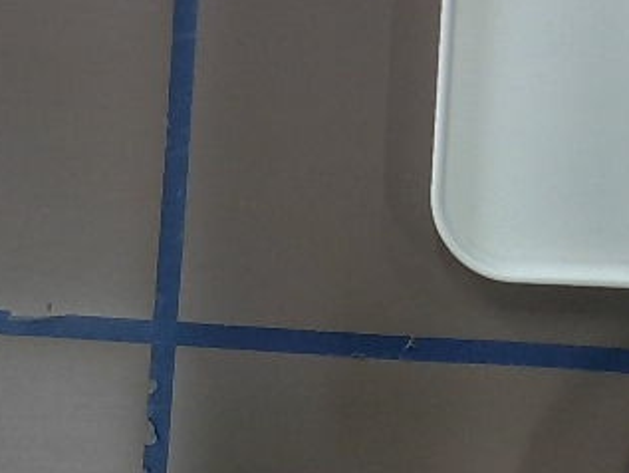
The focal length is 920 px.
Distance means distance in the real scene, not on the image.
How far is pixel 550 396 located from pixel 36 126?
0.781 feet

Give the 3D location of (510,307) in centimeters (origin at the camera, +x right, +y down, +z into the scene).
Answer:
(8.0, 2.9, 38.3)

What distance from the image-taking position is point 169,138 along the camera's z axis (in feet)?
1.246

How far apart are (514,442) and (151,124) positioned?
19.8cm

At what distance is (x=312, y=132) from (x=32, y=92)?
0.116 meters

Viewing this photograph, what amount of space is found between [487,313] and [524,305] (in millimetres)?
16

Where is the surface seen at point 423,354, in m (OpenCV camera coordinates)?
(0.045, 0.049, 0.379)

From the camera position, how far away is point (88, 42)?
0.381 metres

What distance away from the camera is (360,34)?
38.8cm

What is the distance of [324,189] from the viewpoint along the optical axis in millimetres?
382

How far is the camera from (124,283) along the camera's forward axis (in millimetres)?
374

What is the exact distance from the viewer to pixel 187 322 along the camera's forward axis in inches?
14.73

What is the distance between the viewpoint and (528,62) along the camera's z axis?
1.278ft

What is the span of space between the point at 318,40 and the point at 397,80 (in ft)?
0.118

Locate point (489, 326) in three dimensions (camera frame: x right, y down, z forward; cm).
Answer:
(7.1, 3.7, 38.2)

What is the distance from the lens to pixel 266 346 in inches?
14.78

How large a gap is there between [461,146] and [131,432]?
17.8cm

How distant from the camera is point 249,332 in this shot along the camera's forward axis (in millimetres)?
375
